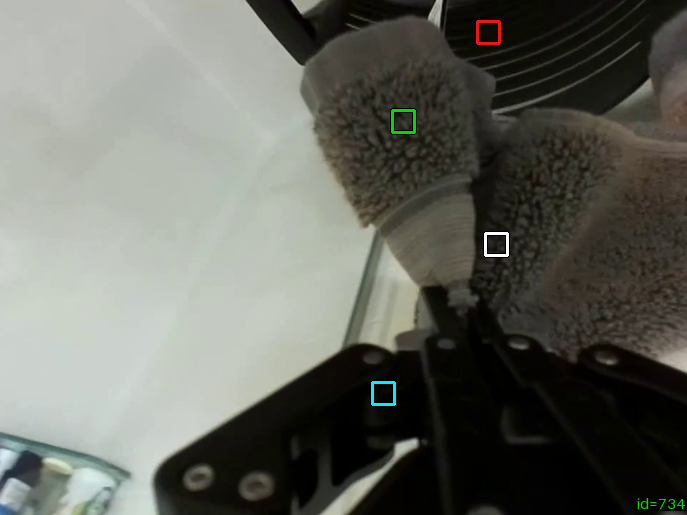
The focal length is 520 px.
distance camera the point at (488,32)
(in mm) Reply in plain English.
The distance from the camera to the point at (488,32) is 778 mm.

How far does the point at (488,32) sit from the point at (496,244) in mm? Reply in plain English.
The vector from the point at (496,244) to the point at (488,32) has a length of 707 mm.

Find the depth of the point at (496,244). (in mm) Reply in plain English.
The range from the camera to the point at (496,244) is 176 mm.

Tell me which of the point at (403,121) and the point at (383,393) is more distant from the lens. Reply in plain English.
Between the point at (403,121) and the point at (383,393), the greater distance from the camera belongs to the point at (403,121).

